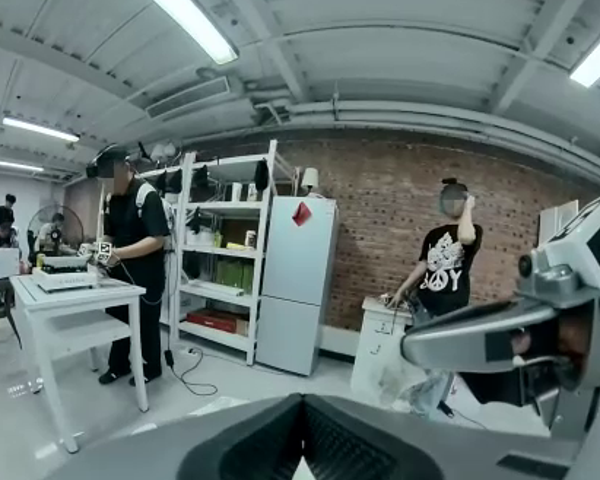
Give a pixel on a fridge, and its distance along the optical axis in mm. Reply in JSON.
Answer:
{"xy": [300, 283], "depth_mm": 1727}

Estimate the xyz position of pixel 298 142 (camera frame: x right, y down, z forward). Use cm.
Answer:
(-1.5, -114.6, 254.4)

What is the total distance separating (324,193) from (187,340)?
217.3cm

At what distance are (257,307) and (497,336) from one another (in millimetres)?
1854

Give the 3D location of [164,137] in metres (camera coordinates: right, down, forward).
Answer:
(-2.228, -1.796, 3.302)

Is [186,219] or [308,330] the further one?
[186,219]

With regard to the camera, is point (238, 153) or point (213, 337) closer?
point (213, 337)

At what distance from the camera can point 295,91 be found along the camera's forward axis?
2.108 metres

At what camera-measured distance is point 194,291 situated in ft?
6.645

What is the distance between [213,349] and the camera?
1933 millimetres

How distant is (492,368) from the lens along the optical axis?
9.3 centimetres

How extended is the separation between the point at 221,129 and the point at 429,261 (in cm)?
283.3

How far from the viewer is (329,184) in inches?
93.87

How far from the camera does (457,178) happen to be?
1.995 metres

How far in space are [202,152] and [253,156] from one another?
5.032 feet

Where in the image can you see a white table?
[78, 298]

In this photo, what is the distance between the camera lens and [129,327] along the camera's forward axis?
0.947m

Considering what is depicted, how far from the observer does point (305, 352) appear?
1.658 metres

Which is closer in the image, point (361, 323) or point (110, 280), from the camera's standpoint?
point (110, 280)
